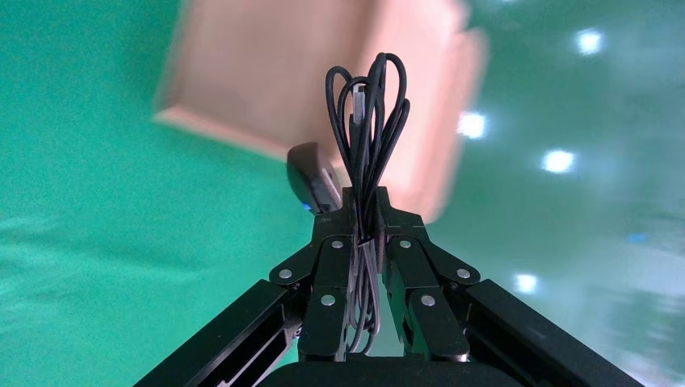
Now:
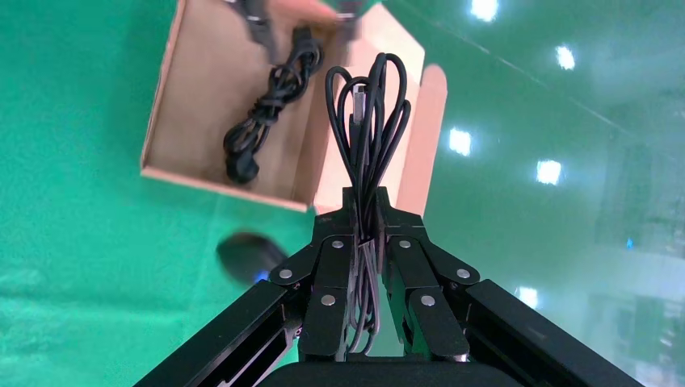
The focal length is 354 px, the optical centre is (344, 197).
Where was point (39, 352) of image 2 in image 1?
[50, 297]
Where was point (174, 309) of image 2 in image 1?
[185, 265]
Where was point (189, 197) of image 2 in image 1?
[206, 152]
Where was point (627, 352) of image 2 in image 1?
[620, 345]
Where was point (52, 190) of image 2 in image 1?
[68, 132]
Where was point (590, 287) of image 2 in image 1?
[591, 279]
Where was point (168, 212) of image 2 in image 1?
[184, 166]
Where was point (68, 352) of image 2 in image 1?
[78, 299]
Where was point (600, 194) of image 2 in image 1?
[610, 187]
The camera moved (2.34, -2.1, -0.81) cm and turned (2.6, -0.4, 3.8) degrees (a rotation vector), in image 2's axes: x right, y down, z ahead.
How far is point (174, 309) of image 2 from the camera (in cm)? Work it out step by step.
Same point in image 1: (185, 265)
Lens distortion: small
With the camera's turn undone = (185, 265) rotated by (-2.6, 0.4, -3.8) degrees = (192, 292)
Disparity in x = 192 - 174 = 18 px
Pixels from centre = 192 - 344 = -152 px
Depth = (focal length * move right - pixels from centre * move ahead) / disparity = (354 * 2.34 - (-152) * (-0.81)) / 18 = (828.36 - 123.12) / 18 = 705.24 / 18 = 39.2 cm
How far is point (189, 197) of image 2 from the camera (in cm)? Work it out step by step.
Same point in image 1: (206, 152)
Lens distortion: small
With the camera's turn undone = (206, 152) rotated by (-2.6, 0.4, -3.8) degrees = (207, 177)
Disparity in y = 177 - 197 = -20 px
Pixels from centre = 177 - 197 = -20 px
Depth = (focal length * move down - pixels from centre * move ahead) / disparity = (354 * (-2.1) - (-20) * (-0.81)) / (-20) = (-743.4 - 16.2) / (-20) = -759.6 / (-20) = 38.0 cm
